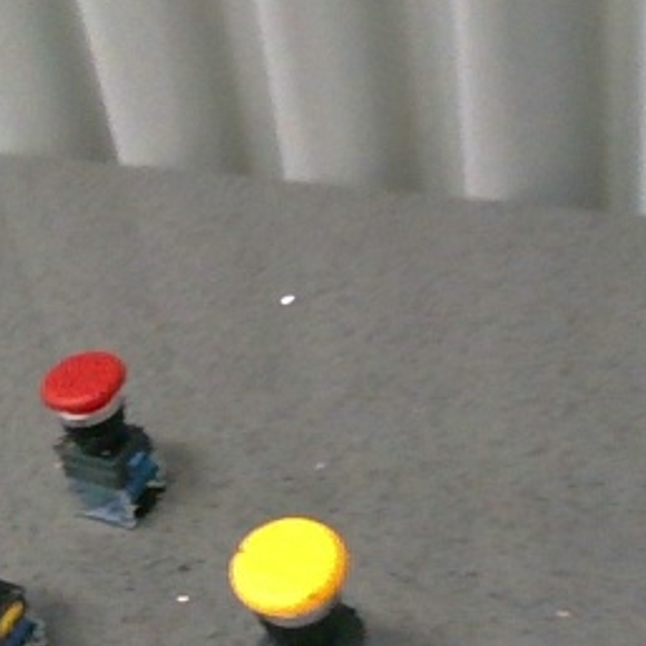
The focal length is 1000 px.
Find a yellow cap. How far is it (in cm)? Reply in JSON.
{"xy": [285, 574], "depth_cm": 32.1}
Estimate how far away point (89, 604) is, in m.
0.421
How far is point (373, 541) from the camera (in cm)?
42.5
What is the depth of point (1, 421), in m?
0.540
